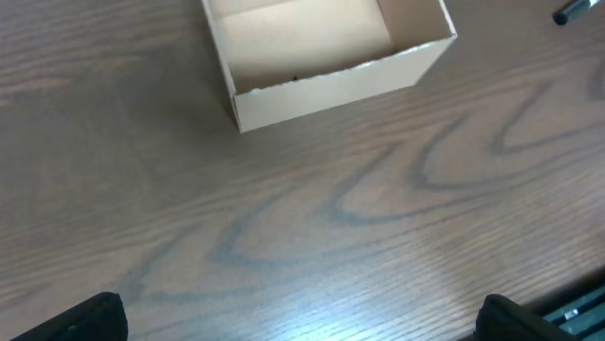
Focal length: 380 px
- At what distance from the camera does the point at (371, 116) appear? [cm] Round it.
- About 40 centimetres.
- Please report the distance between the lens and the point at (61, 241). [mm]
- About 349 millimetres.
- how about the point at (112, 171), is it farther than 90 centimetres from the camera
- No.
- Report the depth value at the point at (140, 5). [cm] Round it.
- About 40 centimetres.
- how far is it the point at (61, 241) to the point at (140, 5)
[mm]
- About 252 millimetres.
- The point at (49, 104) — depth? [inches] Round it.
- About 15 inches.
